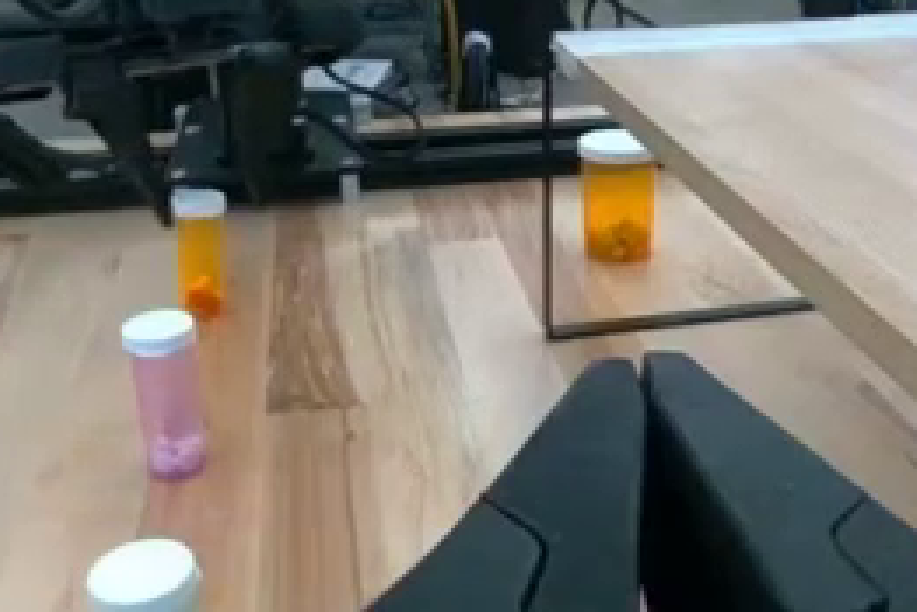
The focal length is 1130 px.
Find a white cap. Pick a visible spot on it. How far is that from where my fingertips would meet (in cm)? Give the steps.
Where the fingertips would meet: pixel (640, 403), depth ≈ 10.9 cm
White cap: pixel (145, 578), depth ≈ 28.4 cm
Forward = object depth − fingertip depth = 28.4 − 10.9 = 17.5 cm
Right of the fingertips ≈ -10.8 cm
Down from the fingertips ≈ 7.5 cm
Straight-line distance = √(forward² + right² + down²) = √(17.5² + (-10.8)² + 7.5²) = 21.9 cm
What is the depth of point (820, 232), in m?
0.262
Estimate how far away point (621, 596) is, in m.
0.062
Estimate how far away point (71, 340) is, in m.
0.552
